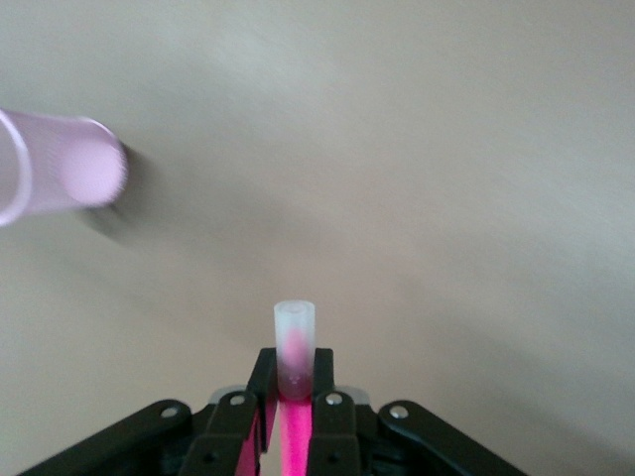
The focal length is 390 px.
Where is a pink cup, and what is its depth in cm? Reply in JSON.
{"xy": [61, 163], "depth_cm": 29.3}
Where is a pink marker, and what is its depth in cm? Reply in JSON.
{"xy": [294, 314], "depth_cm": 13.9}
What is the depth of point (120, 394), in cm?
41.3
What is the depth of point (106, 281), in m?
0.388
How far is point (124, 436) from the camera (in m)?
0.099
